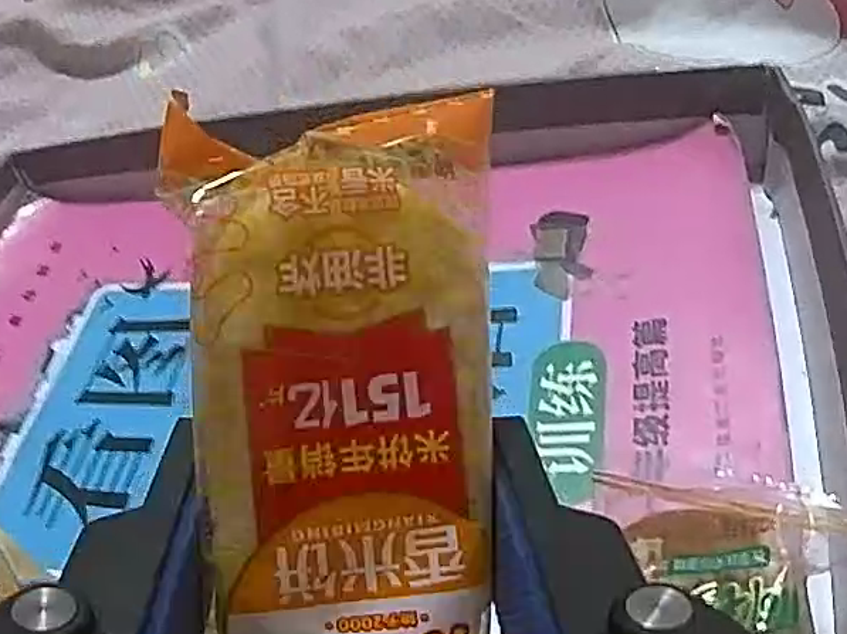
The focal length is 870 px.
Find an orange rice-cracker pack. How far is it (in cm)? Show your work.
Location: (344, 417)
Opposite edges: (197, 466), (492, 456)
Size in the image = √((492 - 197)² + (466 - 456)²) = 295 px
True size ≈ 3.5 cm
Depth = focal length · true size / size in the image = 870 · 3.5 / 295 = 10.3 cm
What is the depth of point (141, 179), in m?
0.341
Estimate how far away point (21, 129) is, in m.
0.421
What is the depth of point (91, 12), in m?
0.467
